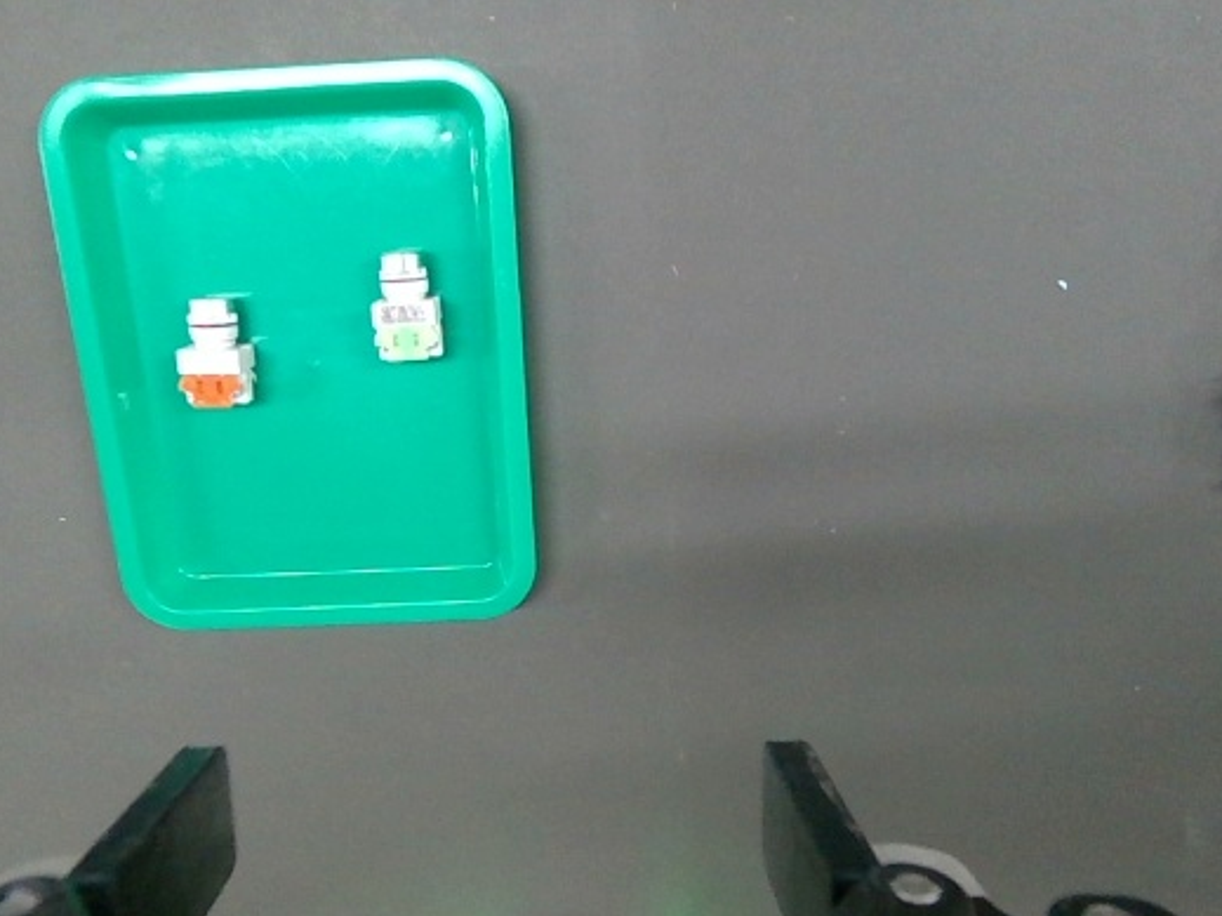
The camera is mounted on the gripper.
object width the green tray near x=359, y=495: 26 cm
